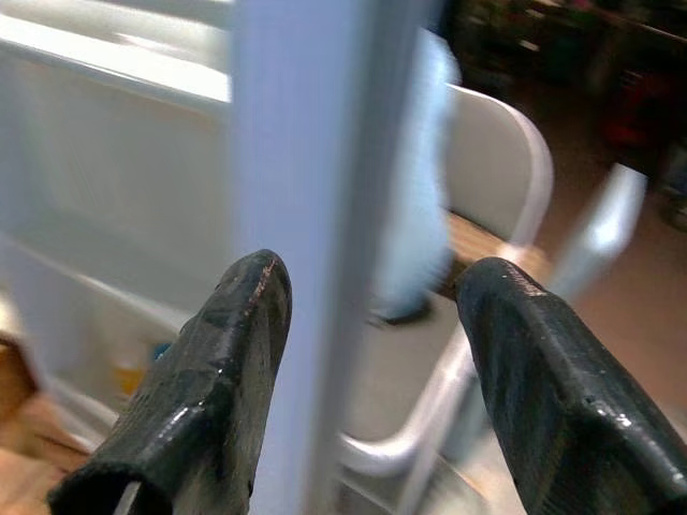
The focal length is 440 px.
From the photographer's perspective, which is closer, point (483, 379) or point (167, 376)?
point (167, 376)

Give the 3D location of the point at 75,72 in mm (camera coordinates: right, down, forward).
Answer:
(-164, -112, 263)

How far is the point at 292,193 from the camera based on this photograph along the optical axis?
23.9 centimetres

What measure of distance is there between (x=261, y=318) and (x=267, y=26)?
0.16 meters

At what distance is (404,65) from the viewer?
8.85 inches

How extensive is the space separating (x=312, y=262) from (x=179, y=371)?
0.21 metres

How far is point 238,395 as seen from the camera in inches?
2.45

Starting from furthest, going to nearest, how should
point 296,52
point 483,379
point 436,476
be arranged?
point 436,476 > point 296,52 > point 483,379

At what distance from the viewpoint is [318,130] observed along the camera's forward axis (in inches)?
8.76

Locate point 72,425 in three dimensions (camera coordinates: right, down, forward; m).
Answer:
(-0.376, 0.239, 0.595)

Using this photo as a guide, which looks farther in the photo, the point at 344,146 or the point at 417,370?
the point at 417,370

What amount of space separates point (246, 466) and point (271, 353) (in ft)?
0.07

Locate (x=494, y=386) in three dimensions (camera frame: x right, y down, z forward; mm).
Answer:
(29, 26, 83)

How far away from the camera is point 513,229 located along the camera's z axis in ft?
2.14

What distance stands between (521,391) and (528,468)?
12mm

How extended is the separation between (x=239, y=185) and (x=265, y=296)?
158mm

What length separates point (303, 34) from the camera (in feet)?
0.63

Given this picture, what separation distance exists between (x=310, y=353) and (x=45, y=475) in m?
0.85

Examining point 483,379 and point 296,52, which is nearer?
point 483,379

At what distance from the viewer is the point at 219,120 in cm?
22.3

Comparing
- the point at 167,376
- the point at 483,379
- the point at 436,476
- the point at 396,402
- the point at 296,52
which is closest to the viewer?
the point at 167,376

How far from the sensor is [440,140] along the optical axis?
2.241ft

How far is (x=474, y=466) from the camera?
0.95m
